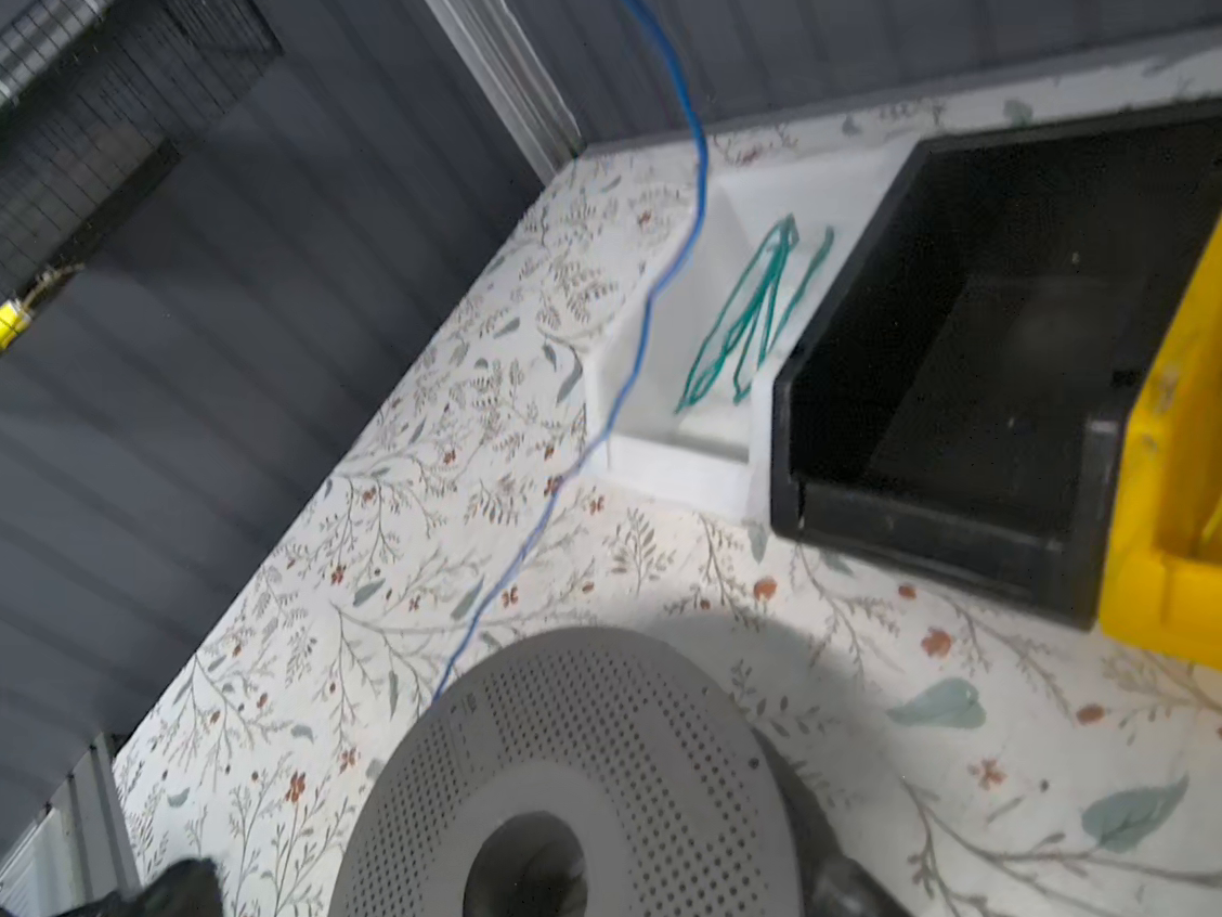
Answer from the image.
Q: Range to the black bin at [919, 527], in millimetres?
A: 276 mm
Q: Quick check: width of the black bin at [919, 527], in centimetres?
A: 12 cm
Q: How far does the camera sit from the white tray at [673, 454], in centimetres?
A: 37 cm
